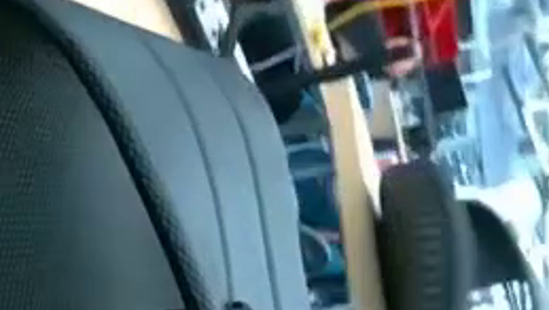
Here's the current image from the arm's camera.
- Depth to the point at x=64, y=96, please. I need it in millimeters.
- 137 mm
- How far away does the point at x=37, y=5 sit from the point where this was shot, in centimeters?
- 11.0 cm
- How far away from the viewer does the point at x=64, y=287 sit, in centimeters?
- 13.3 cm
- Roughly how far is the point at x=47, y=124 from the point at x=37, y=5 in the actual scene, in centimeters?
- 3.0 cm
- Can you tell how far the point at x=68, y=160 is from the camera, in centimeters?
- 13.8 cm
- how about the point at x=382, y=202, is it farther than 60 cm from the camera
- nope
